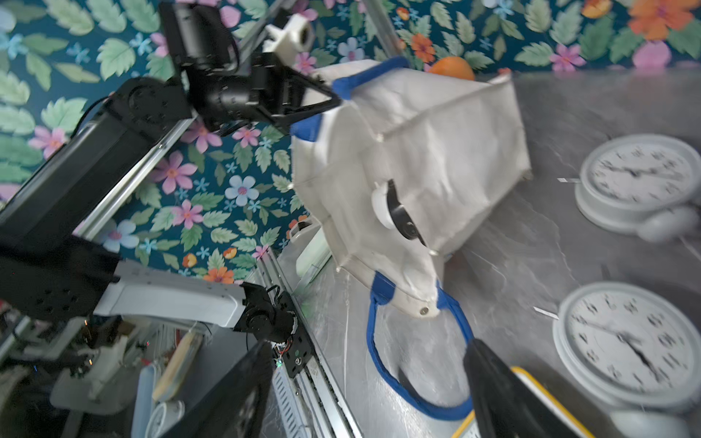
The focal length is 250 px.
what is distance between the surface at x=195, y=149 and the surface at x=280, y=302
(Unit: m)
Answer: 0.435 m
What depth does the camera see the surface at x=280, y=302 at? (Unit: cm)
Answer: 64.6 cm
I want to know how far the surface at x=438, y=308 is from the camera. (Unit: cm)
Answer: 32.8 cm
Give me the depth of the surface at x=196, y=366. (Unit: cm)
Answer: 76.6 cm
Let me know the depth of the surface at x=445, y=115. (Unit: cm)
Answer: 28.8 cm
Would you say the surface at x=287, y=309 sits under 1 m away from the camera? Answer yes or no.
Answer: Yes
